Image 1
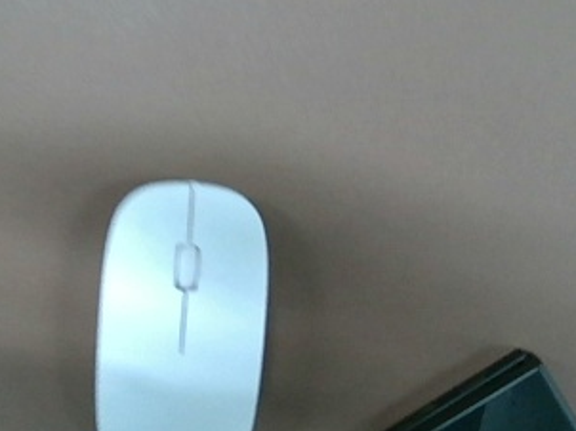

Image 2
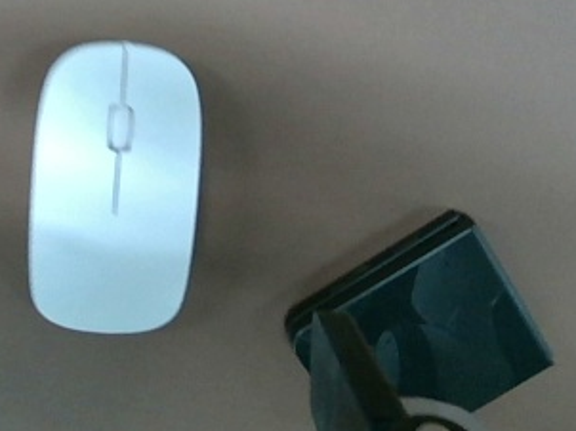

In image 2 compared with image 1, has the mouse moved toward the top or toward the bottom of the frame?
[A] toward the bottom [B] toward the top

B

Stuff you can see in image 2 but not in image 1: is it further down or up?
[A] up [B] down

B

